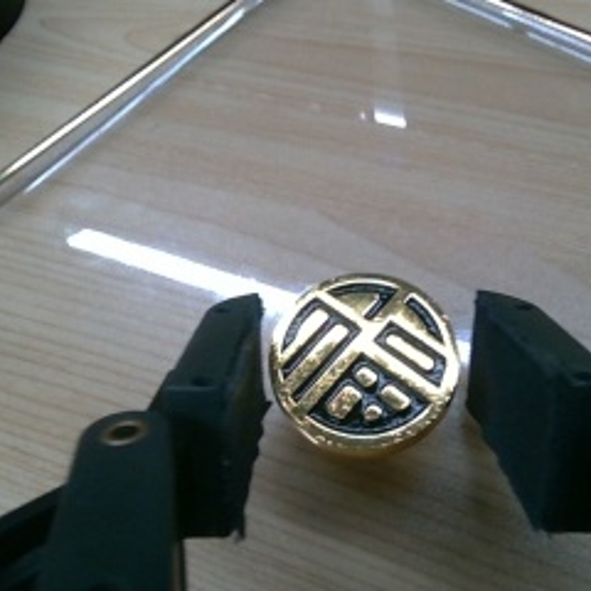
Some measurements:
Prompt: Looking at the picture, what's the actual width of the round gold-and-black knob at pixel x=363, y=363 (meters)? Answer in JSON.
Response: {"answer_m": 0.028}

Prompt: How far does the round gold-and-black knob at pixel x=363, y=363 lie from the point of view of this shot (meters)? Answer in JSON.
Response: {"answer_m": 0.083}

